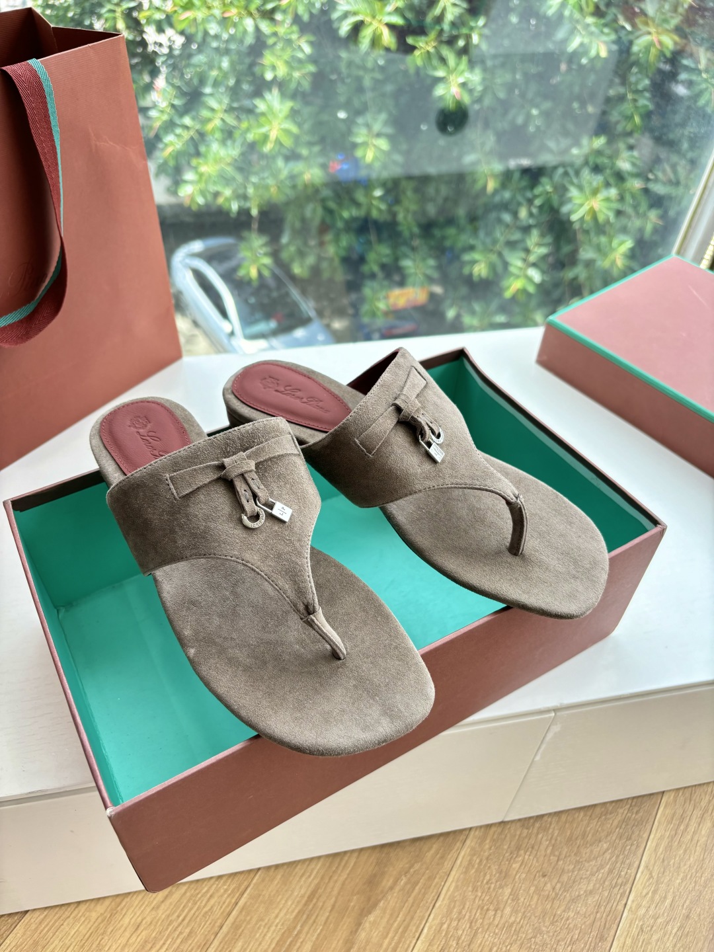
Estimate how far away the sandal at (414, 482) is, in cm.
40.2
